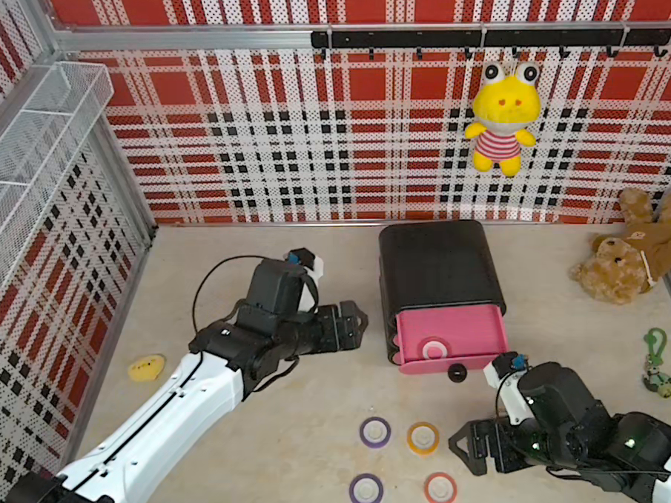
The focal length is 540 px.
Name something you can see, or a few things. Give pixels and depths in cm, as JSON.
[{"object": "black hook rail", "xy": [323, 41], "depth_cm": 90.3}, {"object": "green keychain toy", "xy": [657, 336], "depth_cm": 105.0}]
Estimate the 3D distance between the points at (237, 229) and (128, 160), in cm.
27.5
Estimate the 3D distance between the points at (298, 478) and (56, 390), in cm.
45.6
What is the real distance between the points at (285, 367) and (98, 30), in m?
0.67
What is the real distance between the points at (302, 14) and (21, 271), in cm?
61.5
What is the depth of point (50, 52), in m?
0.91
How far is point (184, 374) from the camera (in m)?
0.54
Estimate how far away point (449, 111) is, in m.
1.07
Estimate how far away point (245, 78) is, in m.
1.00
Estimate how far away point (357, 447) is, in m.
0.91
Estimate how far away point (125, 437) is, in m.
0.47
